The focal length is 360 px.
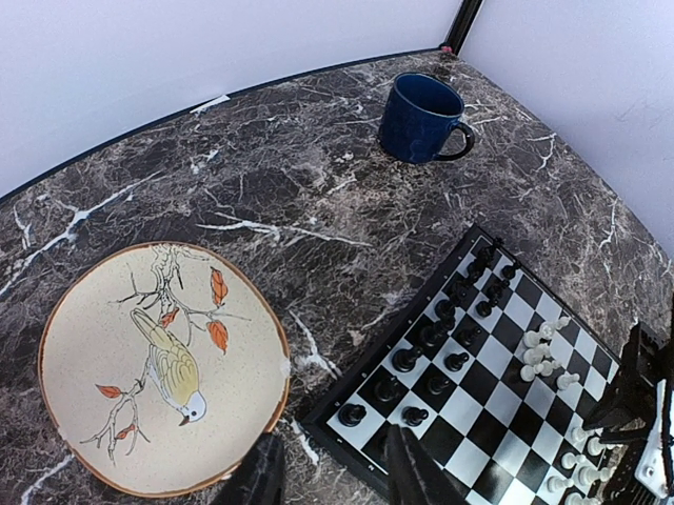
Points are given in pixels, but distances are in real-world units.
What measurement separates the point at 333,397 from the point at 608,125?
698 millimetres

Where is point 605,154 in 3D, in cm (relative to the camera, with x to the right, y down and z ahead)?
(55.0, -19.8, 55.2)

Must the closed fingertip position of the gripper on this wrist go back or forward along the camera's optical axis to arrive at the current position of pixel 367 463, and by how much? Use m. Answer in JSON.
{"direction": "forward", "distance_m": 0.141}

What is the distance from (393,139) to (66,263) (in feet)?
1.26

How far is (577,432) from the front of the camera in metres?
0.26

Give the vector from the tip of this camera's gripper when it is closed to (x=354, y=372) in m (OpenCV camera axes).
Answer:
(0.018, 0.039, 0.179)

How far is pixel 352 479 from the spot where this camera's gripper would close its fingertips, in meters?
0.19

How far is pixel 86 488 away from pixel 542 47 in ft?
3.10

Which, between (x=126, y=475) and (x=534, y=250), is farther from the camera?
(x=534, y=250)

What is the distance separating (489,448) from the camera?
0.820 ft

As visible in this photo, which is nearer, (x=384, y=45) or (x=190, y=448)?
(x=190, y=448)

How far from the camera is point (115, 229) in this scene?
313 millimetres

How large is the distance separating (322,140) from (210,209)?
0.553 ft

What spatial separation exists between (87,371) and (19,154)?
0.917 feet

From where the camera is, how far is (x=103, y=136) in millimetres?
379

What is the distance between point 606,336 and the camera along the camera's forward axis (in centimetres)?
35.3

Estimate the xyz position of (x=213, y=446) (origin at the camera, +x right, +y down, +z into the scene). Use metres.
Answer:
(-0.081, 0.137, 0.223)

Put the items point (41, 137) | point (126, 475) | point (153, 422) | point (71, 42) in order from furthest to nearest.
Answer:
point (41, 137) > point (71, 42) > point (153, 422) > point (126, 475)

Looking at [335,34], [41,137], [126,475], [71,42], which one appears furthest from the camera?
[335,34]

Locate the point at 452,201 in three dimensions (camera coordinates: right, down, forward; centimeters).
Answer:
(14.9, -6.3, 41.5)

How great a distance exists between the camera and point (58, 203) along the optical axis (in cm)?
31.5

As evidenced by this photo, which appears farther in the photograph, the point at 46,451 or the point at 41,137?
the point at 41,137

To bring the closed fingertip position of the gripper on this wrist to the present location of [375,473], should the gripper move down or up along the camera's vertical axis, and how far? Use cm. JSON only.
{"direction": "down", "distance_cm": 10.7}

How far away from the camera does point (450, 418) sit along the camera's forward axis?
261mm

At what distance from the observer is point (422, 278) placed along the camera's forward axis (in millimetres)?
348

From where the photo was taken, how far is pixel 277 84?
1.581ft

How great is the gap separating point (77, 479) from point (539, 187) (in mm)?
644
